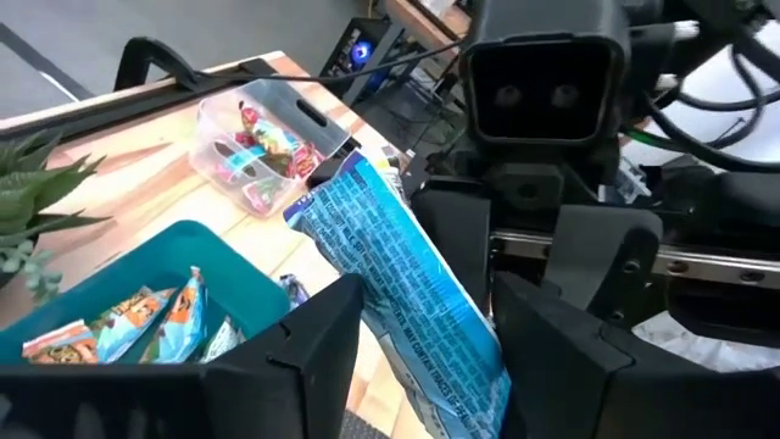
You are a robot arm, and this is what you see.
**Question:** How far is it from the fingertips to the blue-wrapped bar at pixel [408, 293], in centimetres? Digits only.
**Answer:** 0.9

